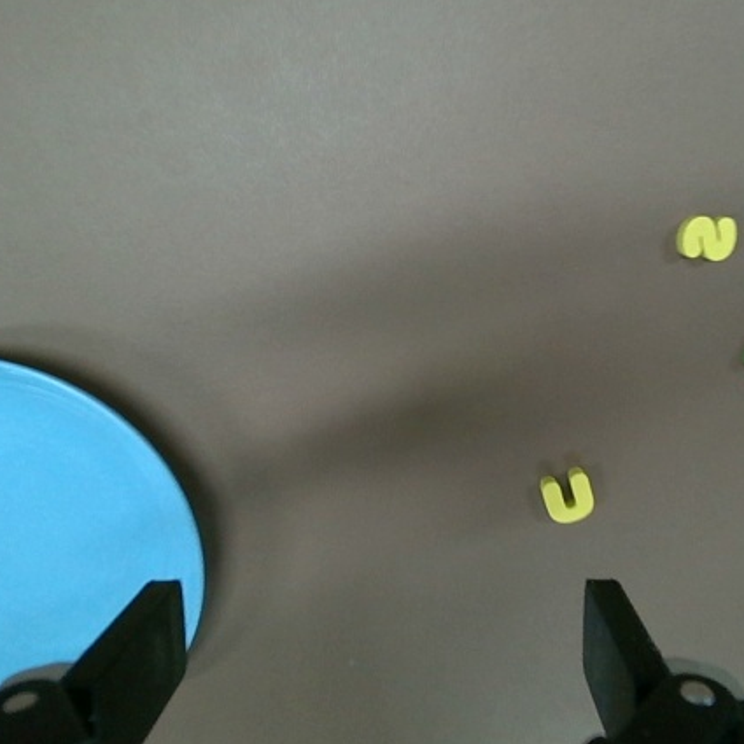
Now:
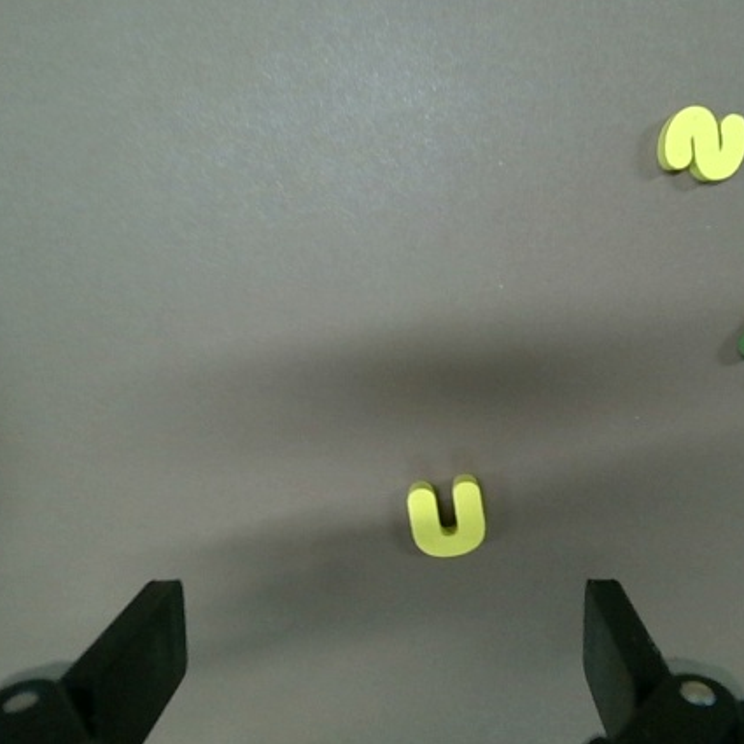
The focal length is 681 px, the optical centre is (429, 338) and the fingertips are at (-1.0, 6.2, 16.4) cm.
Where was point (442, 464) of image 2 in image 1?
[559, 464]
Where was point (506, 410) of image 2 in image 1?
[597, 424]
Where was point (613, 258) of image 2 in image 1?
[655, 315]
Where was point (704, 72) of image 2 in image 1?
[702, 189]
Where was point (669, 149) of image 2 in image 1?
[685, 245]
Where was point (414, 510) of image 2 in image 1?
[546, 495]
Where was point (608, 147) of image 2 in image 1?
[642, 244]
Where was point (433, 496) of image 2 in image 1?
[557, 485]
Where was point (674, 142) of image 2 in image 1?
[688, 241]
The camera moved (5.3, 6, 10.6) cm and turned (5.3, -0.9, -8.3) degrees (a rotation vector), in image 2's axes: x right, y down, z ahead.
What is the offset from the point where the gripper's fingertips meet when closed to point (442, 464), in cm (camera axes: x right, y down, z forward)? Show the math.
Match in image 1: (559, 464)
Lens distortion: small
Corrected for the turn = (559, 464) rotated by (-5.3, 0.9, 8.3) degrees = (549, 550)
Shift in x = 549 - 442 = 107 px
Pixels from centre = 549 - 429 = 120 px
Depth = (focal length * move right - pixels from centre * move ahead) / shift = (681 * 5.3 - 120 * 10.6) / 107 = (3609.3 - 1272) / 107 = 2337.3 / 107 = 21.8 cm
Right of the camera = (x - centre x) * depth / focal length = (442 - 429) * 21.8 / 681 = 0.4 cm
Down from the camera = (y - centre y) * depth / focal length = (464 - 338) * 21.8 / 681 = 4.0 cm
From the fingertips = (right, down, depth) - fingertips = (0.4, 4.0, 21.8) - (-1.0, 6.2, 16.4) = (1.4, -2.2, 5.4) cm
Between the fingers? no
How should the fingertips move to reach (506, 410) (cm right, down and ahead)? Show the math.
Match in image 1: (597, 424)
Lens distortion: small
Corrected for the turn = (597, 424) rotated by (-5.3, 0.9, 8.3) degrees = (592, 514)
Shift in y = 514 - 410 = 104 px
Pixels from centre = 514 - 338 = 176 px
Depth = (focal length * move down - pixels from centre * move ahead) / shift = (681 * 6 - 176 * 10.6) / 104 = (4086 - 1865.6) / 104 = 2220.4 / 104 = 21.4 cm
Right of the camera = (x - centre x) * depth / focal length = (506 - 429) * 21.4 / 681 = 2.4 cm
Down from the camera = (y - centre y) * depth / focal length = (410 - 338) * 21.4 / 681 = 2.3 cm
From the fingertips = (right, down, depth) - fingertips = (2.4, 2.3, 21.4) - (-1.0, 6.2, 16.4) = (3.4, -3.9, 5.0) cm
Between the fingers? no
